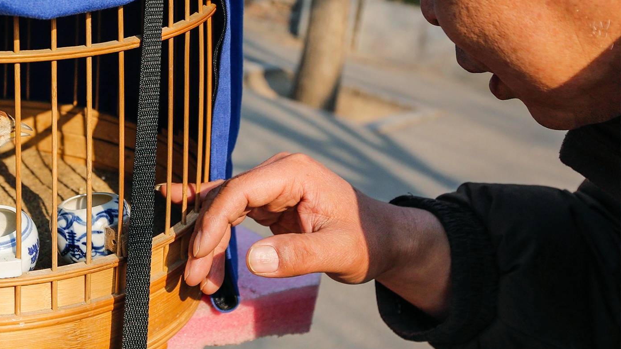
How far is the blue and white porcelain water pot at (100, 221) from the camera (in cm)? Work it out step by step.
Edges: (57, 218), (128, 218)
Physical size: about 3.5 cm
Apparent size = 128 - 57 = 71 px
Focal length: about 1220 px
Distance = focal length * physical size / apparent size = 1220 * 3.5 / 71 = 60.1 cm
